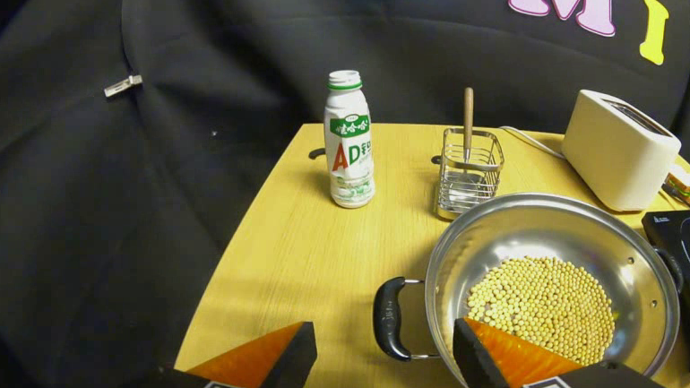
[INFO] true width of the bottle at (349, 139): 5.5 cm
[INFO] closer: the pot at (553, 287) or the wooden table at (309, 244): The pot
[INFO] the wooden table at (309, 244)–the pot at (553, 287) distance: 29.0 cm
